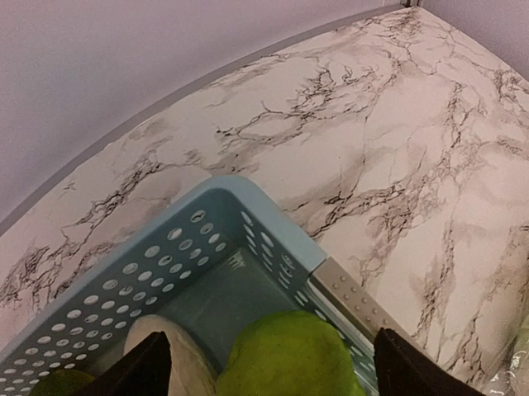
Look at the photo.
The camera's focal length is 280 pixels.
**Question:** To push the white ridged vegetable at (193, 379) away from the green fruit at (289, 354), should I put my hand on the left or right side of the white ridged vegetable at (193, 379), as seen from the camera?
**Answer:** Right

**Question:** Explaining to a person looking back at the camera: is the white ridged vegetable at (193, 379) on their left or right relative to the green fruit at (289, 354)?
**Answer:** Right

